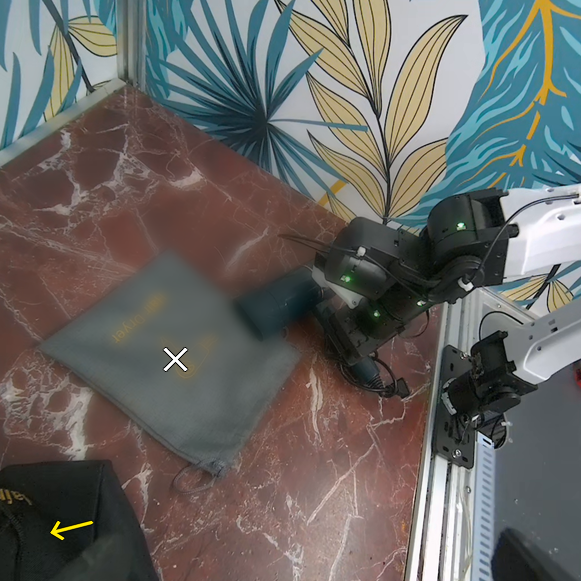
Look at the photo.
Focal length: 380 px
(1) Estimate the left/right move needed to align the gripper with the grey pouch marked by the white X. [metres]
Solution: 0.173 metres to the left.
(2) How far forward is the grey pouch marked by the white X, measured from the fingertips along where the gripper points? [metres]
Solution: 0.357 metres.
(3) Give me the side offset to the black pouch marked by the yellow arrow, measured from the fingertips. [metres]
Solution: 0.199 metres to the left.
